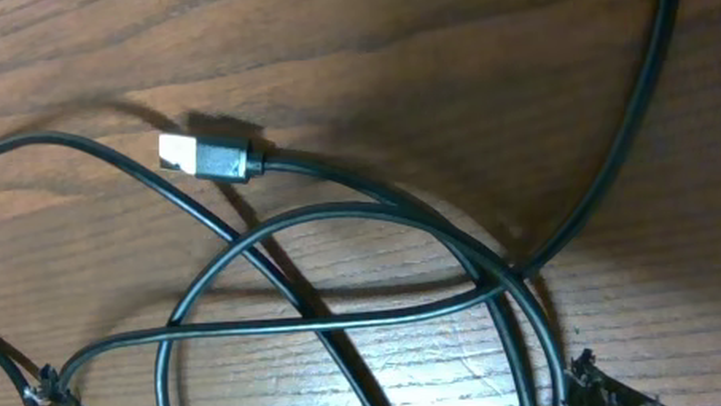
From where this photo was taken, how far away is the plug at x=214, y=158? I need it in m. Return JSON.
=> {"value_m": 0.165}
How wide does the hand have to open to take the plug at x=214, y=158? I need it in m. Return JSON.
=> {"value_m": 0.013}
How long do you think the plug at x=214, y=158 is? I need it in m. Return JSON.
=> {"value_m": 0.034}
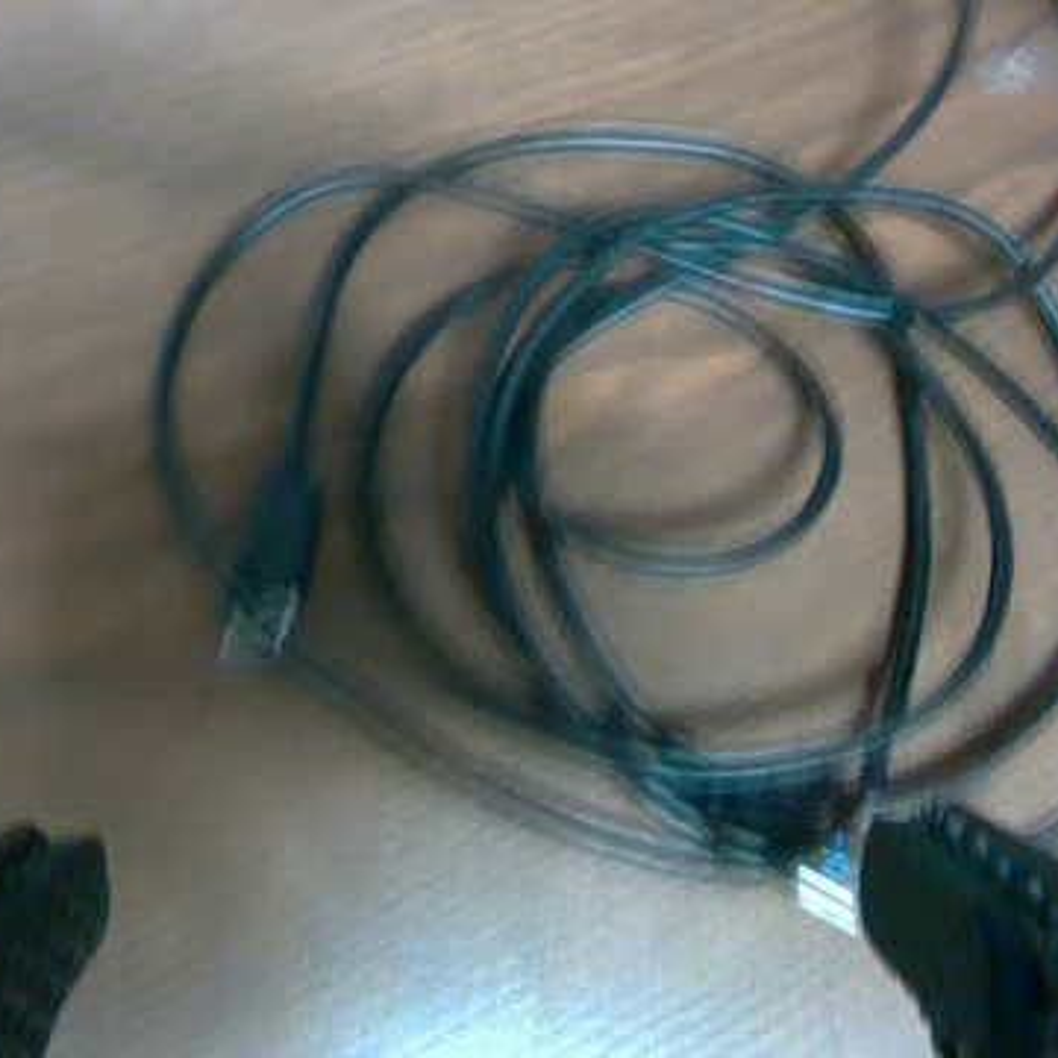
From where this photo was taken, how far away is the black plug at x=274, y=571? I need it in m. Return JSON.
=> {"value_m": 0.197}
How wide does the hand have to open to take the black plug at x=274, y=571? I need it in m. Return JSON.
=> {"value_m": 0.015}
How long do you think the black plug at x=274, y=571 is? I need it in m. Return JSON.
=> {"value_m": 0.043}
